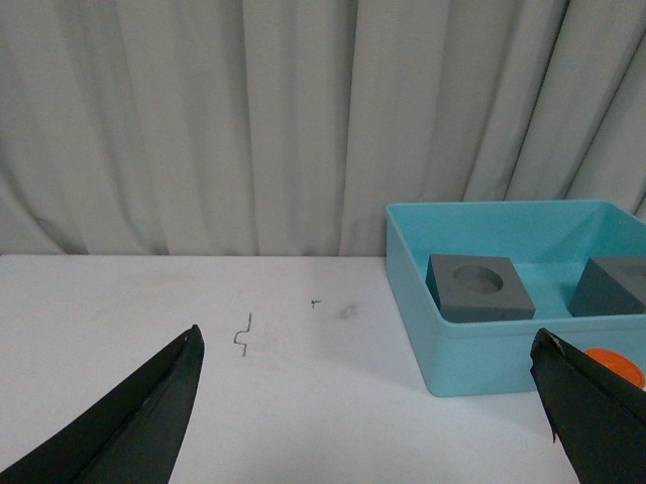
the box at pixel <449, 350> horizontal offset from tool tip: Right 10.2 cm
forward TCP travel left to the box at pixel <449, 350>: 18.0 cm
